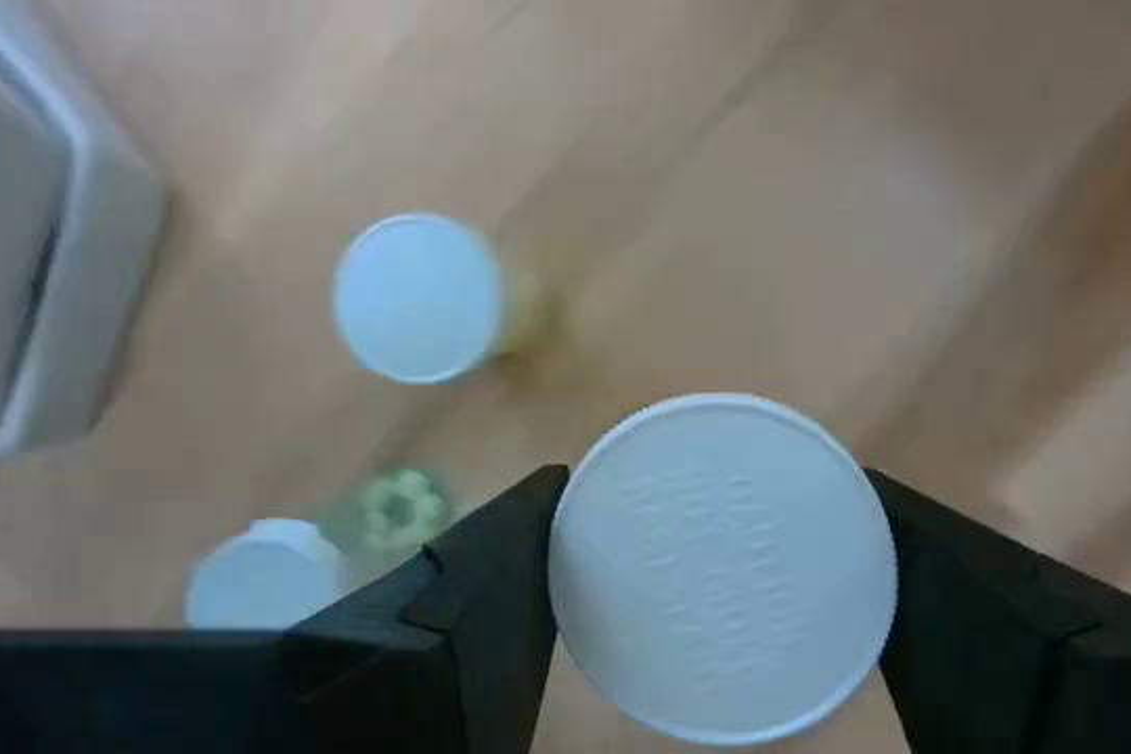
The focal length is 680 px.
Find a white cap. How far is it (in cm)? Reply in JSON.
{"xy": [417, 298], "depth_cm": 10.5}
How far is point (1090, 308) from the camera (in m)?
0.165
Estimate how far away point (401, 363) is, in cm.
10.6
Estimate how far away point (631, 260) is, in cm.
16.3
